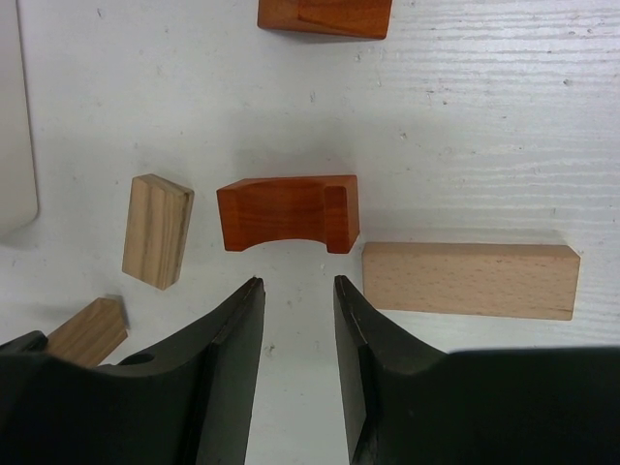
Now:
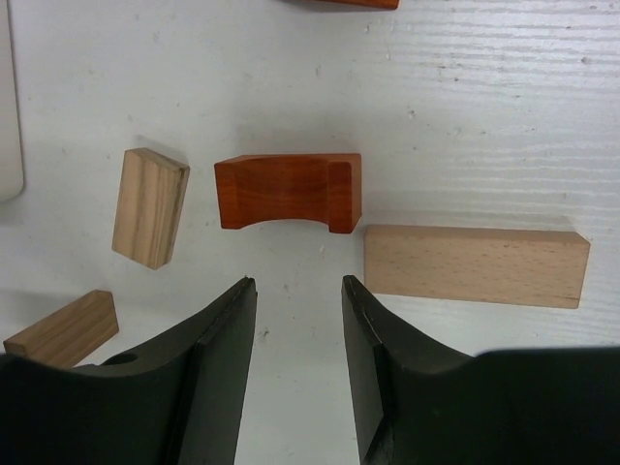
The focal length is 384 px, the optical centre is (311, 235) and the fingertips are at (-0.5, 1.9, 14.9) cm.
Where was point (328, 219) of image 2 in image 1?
[326, 239]
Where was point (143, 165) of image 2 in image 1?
[150, 190]
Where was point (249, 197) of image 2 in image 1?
[250, 219]
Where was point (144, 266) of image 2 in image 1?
[153, 287]
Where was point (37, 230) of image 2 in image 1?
[51, 252]
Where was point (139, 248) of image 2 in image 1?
[148, 270]
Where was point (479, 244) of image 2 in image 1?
[472, 260]
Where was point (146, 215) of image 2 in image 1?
[153, 238]
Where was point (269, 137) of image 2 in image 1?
[268, 161]
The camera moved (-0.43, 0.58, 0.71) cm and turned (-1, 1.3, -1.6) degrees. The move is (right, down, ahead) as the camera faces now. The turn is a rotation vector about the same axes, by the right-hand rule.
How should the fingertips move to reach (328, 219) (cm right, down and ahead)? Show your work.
Same point in image 1: (326, 239)
Lens distortion: small
Corrected for the turn = (326, 239) rotated by (1, -1.3, 1.6) degrees = (317, 233)
Shift in y = 233 - 219 = 14 px
Pixels from centre = 233 - 235 = -2 px
Depth = (focal length × move down - pixels from centre × move ahead) / shift = (384 × 0.58 - (-2) × 0.71) / 14 = (222.72 - (-1.42)) / 14 = 224.14 / 14 = 16.0 cm
Right of the camera = (x - centre x) × depth / focal length = (328 - 311) × 16.0 / 384 = 0.7 cm
Down from the camera = (y - centre y) × depth / focal length = (219 - 235) × 16.0 / 384 = -0.7 cm
Offset = (right, down, depth) - fingertips = (0.7, -0.7, 16.0) - (-0.5, 1.9, 14.9) = (1.2, -2.6, 1.1) cm
Is that point where the fingertips would close? no
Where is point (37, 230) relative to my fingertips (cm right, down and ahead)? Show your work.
Same point in image 1: (51, 252)
Lens distortion: small
Corrected for the turn = (51, 252) rotated by (1, -1.3, 1.6) degrees = (38, 238)
Shift in y = 238 - 230 = 8 px, too small to triangulate
Depth by eye ≈ 24.1 cm
Right of the camera ≈ -17.5 cm
Down from the camera ≈ -0.3 cm
Offset = (right, down, depth) - fingertips = (-17.5, -0.3, 24.1) - (-0.5, 1.9, 14.9) = (-17.0, -2.2, 9.2) cm
Is that point where the fingertips would close? no
